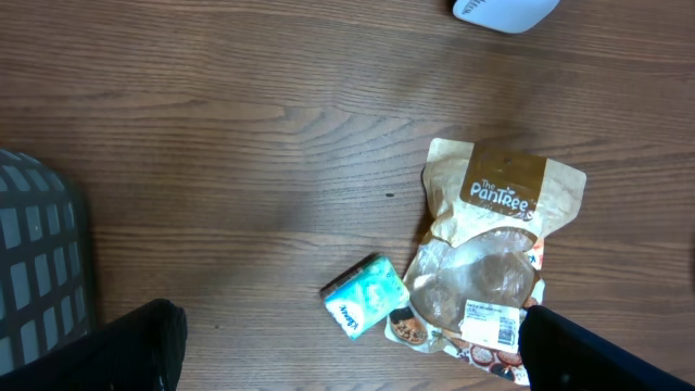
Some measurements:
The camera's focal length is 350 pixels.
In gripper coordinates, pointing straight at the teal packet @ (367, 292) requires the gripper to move down.
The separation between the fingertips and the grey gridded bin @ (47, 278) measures 0.245m.
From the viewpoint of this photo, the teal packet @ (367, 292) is 0.342m away.
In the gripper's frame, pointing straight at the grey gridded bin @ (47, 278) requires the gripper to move down.
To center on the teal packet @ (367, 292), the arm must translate right.
